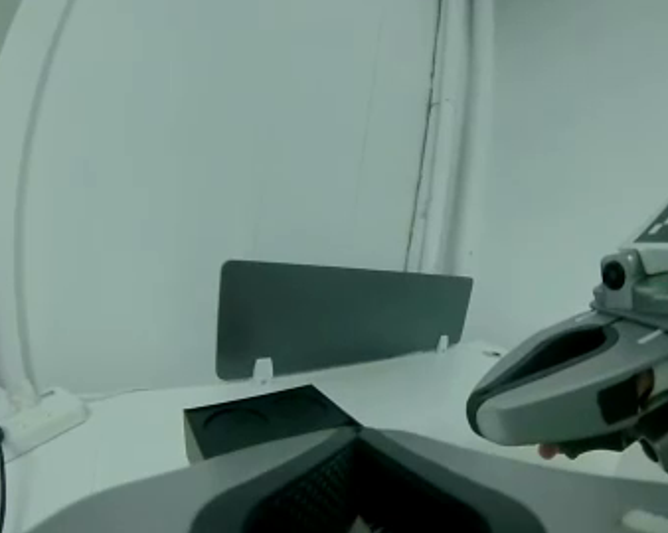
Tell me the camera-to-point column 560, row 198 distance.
84.2 centimetres.
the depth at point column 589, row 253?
76.8 centimetres.
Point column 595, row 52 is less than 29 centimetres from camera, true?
No.
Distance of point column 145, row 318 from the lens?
54.7 centimetres.
